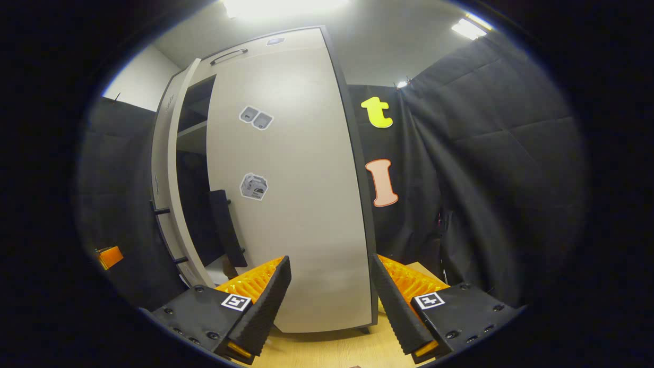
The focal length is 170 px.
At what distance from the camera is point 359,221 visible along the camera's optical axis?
264 millimetres

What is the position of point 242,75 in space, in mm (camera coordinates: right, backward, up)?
(-163, -231, 238)

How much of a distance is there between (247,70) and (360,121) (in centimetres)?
91.6

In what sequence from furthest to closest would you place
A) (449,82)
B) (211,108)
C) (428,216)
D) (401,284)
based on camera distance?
(428,216) > (449,82) > (211,108) > (401,284)

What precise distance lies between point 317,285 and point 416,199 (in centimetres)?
98.9

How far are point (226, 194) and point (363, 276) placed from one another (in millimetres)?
291

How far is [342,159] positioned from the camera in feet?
0.851

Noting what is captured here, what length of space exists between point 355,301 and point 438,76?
1.249 meters

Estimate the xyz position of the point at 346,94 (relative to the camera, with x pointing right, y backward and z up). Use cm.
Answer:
(3.4, -25.6, 17.7)

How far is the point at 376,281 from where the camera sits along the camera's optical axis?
115 mm

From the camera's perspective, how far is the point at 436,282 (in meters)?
0.075

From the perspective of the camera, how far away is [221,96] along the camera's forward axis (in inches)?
8.84

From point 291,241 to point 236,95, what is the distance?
0.993 ft

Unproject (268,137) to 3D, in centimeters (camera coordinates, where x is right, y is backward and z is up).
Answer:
(-9.1, -24.5, 8.2)

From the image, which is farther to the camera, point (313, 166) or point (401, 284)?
point (313, 166)

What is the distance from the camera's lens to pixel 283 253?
249 mm

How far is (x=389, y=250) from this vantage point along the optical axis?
1014 millimetres

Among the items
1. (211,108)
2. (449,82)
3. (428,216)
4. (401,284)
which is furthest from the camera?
(428,216)

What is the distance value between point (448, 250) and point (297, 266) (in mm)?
1002

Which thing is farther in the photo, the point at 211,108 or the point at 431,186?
the point at 431,186

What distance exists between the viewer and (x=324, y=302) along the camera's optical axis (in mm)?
266

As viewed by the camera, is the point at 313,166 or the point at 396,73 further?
the point at 396,73

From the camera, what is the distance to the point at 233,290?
0.242ft
